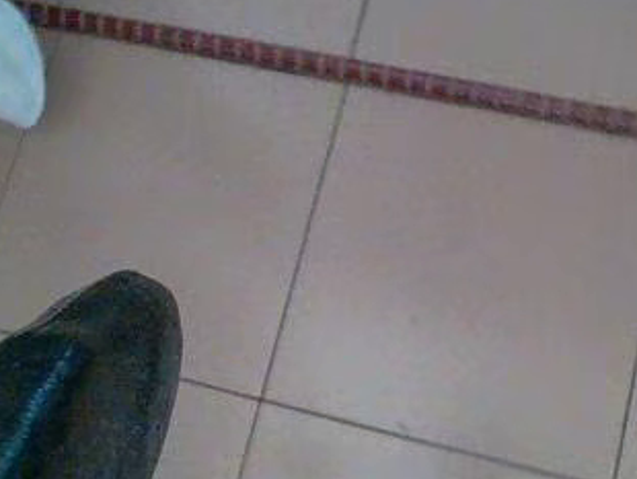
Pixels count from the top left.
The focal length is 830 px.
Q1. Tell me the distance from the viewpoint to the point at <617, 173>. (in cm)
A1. 70.8

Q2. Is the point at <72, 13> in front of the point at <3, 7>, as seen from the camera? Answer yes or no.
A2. No.

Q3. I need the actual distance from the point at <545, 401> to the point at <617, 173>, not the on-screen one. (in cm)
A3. 20.9

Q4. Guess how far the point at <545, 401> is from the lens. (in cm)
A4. 67.4

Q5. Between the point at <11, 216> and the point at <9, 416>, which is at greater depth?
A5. point at <11, 216>

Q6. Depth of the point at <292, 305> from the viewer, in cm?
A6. 73.1

